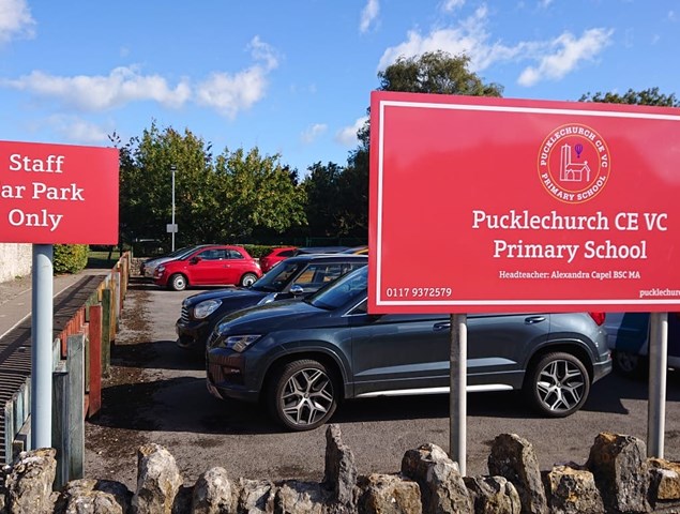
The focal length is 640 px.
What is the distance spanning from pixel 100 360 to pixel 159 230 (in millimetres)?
34064

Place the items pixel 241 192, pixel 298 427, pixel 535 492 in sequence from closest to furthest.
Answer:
pixel 535 492, pixel 298 427, pixel 241 192

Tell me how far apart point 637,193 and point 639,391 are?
184 inches

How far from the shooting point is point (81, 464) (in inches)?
159

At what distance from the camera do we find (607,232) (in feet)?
13.5

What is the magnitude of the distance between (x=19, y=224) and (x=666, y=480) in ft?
13.7

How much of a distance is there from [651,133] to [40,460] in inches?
164

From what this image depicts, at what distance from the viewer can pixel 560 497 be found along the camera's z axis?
3729 mm

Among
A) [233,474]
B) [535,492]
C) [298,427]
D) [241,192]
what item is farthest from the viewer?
[241,192]

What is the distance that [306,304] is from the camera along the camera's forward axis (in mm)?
6953

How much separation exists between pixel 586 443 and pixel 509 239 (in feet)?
9.45

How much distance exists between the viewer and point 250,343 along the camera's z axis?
6.15 m

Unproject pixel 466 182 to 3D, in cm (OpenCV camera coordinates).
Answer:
(78, -46, 394)

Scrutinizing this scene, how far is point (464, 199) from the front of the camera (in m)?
3.95

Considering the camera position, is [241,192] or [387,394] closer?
[387,394]

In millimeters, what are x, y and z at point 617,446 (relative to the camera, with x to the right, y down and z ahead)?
(1686, 1149, 3873)

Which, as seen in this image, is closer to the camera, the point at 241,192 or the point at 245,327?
the point at 245,327

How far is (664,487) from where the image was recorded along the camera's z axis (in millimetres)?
3920

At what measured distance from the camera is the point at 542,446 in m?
5.79

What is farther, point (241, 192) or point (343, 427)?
point (241, 192)

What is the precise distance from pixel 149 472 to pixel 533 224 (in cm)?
268

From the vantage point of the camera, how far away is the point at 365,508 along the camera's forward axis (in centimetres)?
345

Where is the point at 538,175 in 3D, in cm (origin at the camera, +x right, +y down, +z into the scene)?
(125, -52, 401)
